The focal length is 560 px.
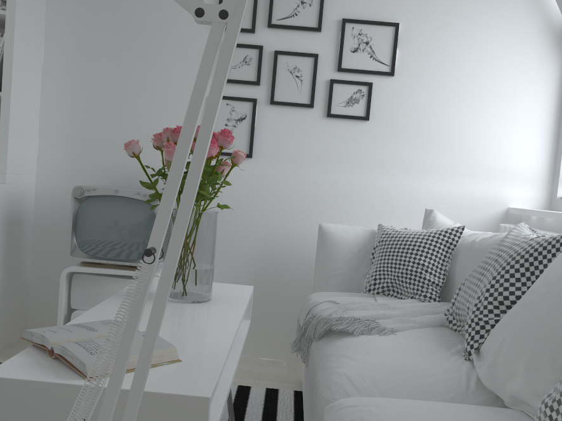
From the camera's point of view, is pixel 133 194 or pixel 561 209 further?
pixel 561 209

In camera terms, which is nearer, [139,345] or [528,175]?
[139,345]

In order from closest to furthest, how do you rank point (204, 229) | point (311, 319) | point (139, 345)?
point (139, 345)
point (204, 229)
point (311, 319)

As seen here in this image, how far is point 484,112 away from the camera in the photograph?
291 centimetres

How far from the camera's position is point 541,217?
271 centimetres

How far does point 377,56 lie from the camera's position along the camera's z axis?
2902mm

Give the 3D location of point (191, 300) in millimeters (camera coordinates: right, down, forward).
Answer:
(-297, 300, 1875)

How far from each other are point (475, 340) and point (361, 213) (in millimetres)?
1289

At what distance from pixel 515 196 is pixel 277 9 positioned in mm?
1562

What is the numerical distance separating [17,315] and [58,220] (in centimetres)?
53

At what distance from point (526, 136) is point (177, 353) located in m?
2.30

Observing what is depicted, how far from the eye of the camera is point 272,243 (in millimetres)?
2967

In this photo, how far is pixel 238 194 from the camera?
296cm

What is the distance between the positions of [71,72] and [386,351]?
2.20 metres

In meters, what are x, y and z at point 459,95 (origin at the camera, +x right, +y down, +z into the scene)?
(0.91, -0.59, 2.91)

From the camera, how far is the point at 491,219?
116 inches

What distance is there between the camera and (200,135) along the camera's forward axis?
405 mm

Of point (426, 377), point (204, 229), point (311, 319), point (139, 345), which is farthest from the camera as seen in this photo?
point (311, 319)

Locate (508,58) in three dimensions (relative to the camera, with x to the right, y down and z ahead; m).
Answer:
(1.16, -0.77, 2.90)

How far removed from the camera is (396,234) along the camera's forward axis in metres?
2.52

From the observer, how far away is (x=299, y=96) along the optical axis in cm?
292

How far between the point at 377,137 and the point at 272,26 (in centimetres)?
78

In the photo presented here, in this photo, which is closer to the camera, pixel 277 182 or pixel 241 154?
pixel 241 154
